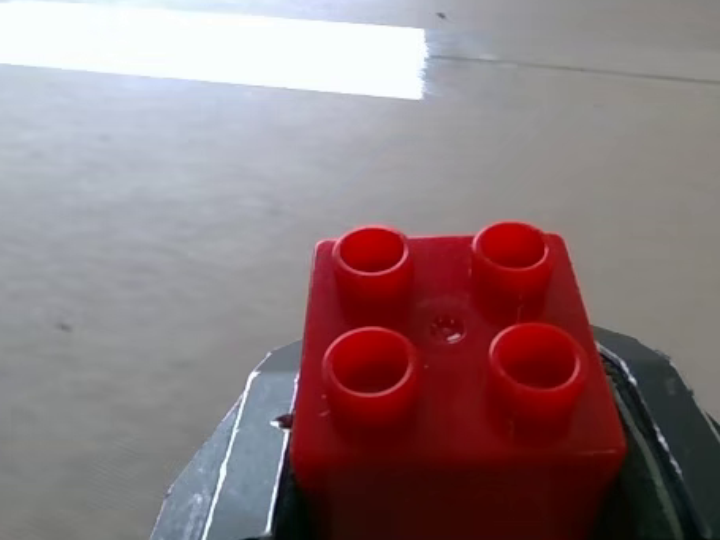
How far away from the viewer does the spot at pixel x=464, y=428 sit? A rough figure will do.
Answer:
0.06 m.
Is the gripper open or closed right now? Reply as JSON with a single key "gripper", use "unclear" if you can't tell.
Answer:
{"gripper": "unclear"}
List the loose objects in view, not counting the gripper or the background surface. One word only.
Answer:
Brick
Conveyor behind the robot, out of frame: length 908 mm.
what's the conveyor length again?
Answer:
908 mm
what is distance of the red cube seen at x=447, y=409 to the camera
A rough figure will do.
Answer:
0.06 m.
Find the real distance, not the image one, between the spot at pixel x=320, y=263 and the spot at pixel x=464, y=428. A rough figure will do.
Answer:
0.03 m.
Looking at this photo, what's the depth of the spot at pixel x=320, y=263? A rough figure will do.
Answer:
0.08 m.
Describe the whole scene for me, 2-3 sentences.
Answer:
A red toy building brick with four hollow round studs sits at the bottom of the frame, with dark, scuffed gripper parts on either side of it. Behind it is a plain greyish surface with a few small dark specks and a thin line near the top right. A bright white strip, probably glare or reflected light, runs across the top left.
